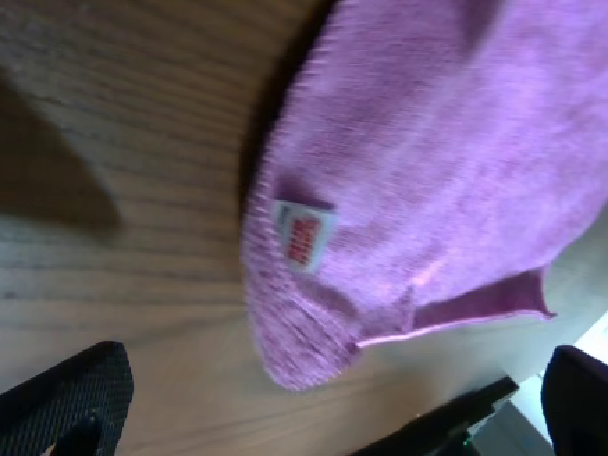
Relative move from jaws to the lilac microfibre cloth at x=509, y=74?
6.2 cm right, 4.5 cm up, 9.0 cm forward

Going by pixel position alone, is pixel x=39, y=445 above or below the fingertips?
below

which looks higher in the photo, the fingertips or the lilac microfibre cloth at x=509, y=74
the lilac microfibre cloth at x=509, y=74

